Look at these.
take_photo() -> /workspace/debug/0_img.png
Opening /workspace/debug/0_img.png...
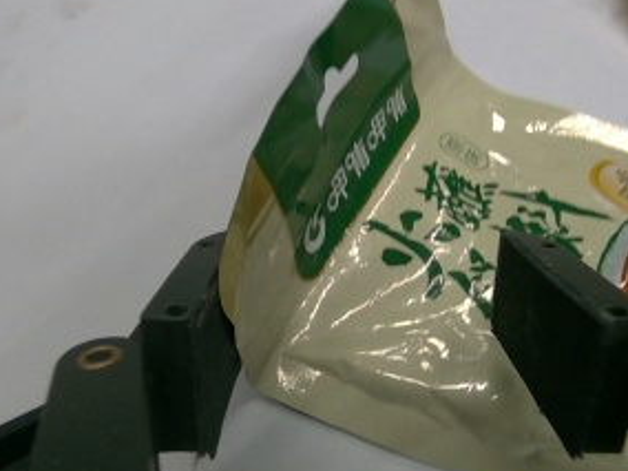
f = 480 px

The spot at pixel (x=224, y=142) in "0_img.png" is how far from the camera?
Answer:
Estimated at 15.8 centimeters.
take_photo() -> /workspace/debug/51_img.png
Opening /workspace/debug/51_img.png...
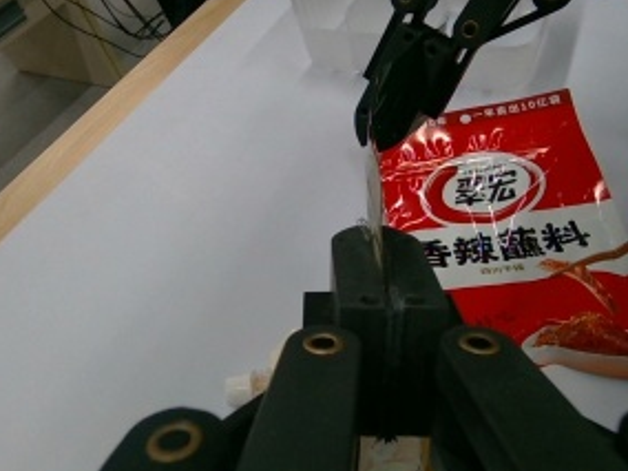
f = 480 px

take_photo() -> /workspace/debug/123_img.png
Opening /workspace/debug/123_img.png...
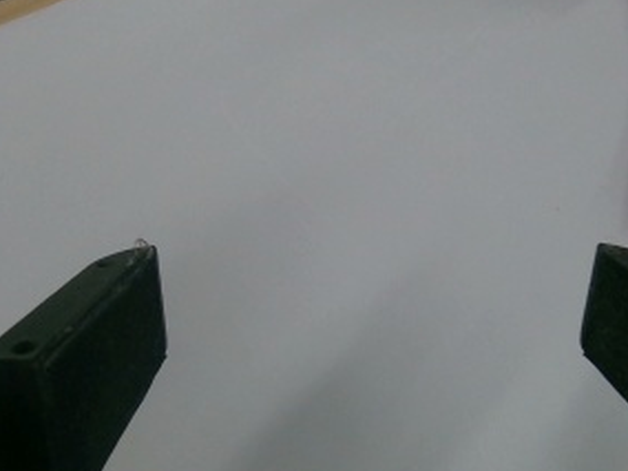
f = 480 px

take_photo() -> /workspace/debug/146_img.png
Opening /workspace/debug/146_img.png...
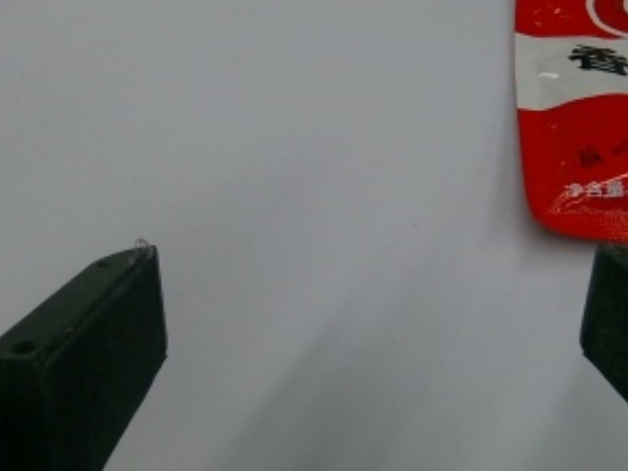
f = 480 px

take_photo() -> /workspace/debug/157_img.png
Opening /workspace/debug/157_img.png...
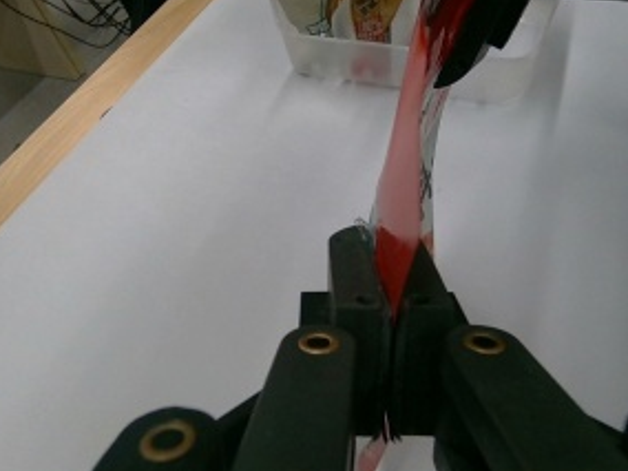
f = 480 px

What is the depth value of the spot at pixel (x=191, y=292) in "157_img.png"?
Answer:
The camera is 33.5 centimeters from the spot at pixel (x=191, y=292) in "157_img.png".
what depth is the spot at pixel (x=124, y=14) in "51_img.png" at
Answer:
It's about 172.3 centimeters away.
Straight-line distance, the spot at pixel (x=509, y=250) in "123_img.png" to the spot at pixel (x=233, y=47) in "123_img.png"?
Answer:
They're about 19.7 centimeters apart.
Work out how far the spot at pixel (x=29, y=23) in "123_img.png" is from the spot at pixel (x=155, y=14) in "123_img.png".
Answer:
It's about 8.4 centimeters.
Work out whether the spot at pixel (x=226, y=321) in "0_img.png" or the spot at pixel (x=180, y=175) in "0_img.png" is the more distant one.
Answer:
The spot at pixel (x=180, y=175) in "0_img.png" is deeper.
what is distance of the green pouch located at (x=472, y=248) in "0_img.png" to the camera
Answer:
Around 14.1 centimeters.
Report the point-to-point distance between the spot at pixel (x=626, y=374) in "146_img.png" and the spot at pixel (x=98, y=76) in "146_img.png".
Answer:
Somewhere around 25.5 centimeters.
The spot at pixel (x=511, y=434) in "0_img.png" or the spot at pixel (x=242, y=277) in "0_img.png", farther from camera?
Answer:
The spot at pixel (x=511, y=434) in "0_img.png", by depth.
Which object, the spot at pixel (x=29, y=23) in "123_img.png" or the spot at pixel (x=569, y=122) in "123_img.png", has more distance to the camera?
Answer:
My answer is the spot at pixel (x=29, y=23) in "123_img.png".
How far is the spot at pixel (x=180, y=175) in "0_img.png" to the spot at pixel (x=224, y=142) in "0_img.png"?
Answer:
roughly 1.8 centimeters
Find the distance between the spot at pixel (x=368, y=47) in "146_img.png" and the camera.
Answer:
Its depth is about 24.0 centimeters.
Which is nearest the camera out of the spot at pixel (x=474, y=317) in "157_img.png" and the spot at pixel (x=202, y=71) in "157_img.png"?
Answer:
The spot at pixel (x=474, y=317) in "157_img.png" sits closer.
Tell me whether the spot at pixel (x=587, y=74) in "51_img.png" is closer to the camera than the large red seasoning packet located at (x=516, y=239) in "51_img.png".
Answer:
no
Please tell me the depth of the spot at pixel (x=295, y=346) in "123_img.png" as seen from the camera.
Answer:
The camera is 16.6 centimeters from the spot at pixel (x=295, y=346) in "123_img.png".
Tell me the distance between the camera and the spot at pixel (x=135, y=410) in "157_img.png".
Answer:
Somewhere near 29.2 centimeters.
